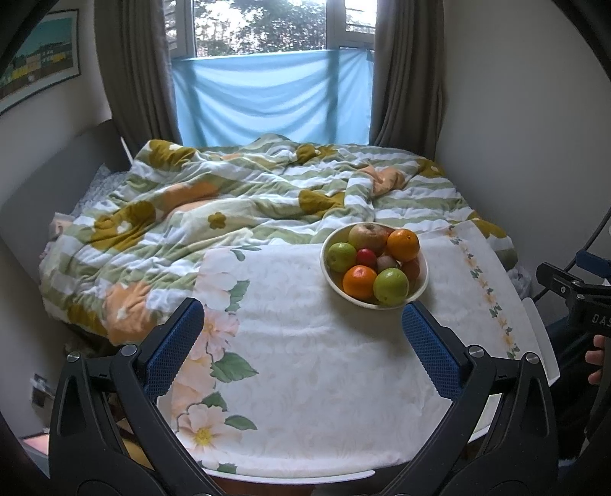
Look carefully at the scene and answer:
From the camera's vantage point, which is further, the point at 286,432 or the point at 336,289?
the point at 336,289

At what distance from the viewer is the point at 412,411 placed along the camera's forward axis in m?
0.227

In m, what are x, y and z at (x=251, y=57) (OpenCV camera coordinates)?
(-0.328, -1.091, 1.130)

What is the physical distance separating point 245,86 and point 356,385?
5.174 feet

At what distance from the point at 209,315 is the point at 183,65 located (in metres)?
1.546

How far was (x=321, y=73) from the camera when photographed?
1.242m

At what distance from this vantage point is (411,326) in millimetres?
103

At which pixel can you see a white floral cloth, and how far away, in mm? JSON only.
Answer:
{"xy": [305, 362], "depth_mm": 298}

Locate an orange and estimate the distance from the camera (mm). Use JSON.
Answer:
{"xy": [402, 243], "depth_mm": 370}

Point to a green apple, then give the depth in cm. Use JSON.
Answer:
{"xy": [341, 257], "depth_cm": 38.3}

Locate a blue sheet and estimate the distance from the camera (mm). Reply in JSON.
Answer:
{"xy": [272, 96], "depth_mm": 1320}

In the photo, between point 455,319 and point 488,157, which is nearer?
point 455,319

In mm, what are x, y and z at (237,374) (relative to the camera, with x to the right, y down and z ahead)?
(-95, 200, 281)

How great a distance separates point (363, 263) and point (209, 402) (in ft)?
1.054

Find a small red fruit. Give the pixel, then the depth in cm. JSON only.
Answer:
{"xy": [367, 257], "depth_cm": 37.3}

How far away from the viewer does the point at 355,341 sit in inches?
12.61

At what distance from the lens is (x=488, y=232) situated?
60.5cm

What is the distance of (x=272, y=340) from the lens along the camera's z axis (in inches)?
12.77

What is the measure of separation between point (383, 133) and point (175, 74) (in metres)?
1.436

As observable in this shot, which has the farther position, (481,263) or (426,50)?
(426,50)

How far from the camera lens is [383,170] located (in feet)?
3.459

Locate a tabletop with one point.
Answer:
(542, 343)

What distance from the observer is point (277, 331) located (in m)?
0.336
